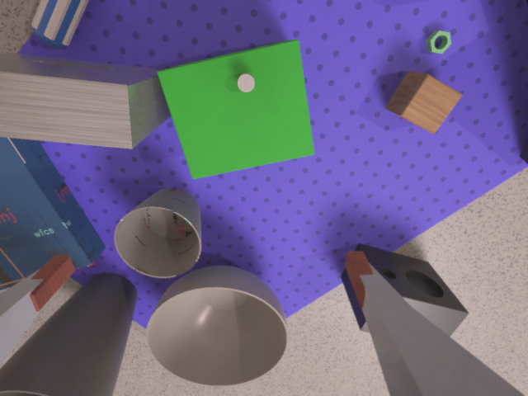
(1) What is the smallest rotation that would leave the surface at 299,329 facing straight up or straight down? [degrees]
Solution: 0 deg
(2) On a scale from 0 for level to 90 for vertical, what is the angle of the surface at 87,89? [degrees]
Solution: 0 deg
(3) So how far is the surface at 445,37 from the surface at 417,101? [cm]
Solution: 5.0 cm
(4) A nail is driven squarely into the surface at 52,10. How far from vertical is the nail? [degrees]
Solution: 9 deg
